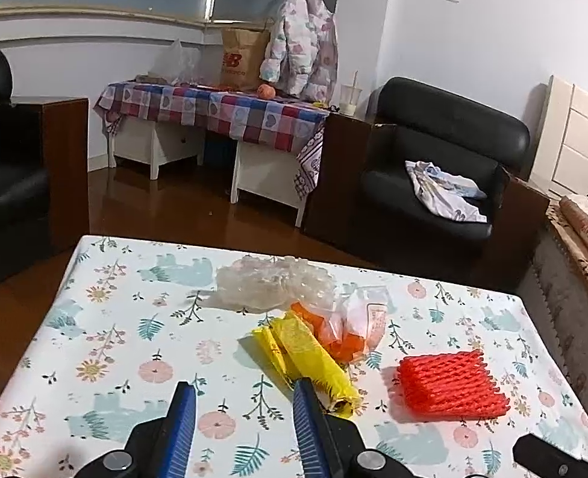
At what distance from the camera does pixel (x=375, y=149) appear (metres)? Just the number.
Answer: 1.44
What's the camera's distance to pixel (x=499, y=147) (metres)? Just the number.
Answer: 1.58
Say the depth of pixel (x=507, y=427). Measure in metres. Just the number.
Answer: 0.24
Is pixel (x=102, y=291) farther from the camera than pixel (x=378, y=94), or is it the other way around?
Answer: pixel (x=378, y=94)
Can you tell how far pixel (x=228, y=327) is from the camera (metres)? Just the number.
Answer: 0.28
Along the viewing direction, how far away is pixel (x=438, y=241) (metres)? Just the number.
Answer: 1.31
